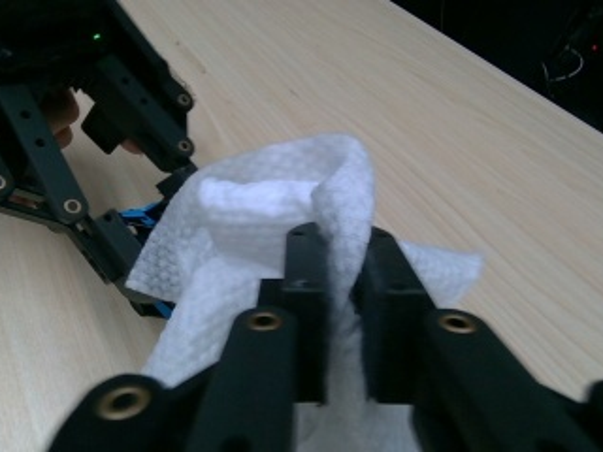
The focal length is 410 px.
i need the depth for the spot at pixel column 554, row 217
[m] Looks like 0.299 m.
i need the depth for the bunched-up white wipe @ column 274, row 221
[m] Looks like 0.099 m.
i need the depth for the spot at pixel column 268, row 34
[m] Looks like 0.415 m.
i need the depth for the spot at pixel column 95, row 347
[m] Looks like 0.181 m.
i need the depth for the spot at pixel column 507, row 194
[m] Looks like 0.306 m.
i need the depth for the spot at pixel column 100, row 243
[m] Looks like 0.143 m.
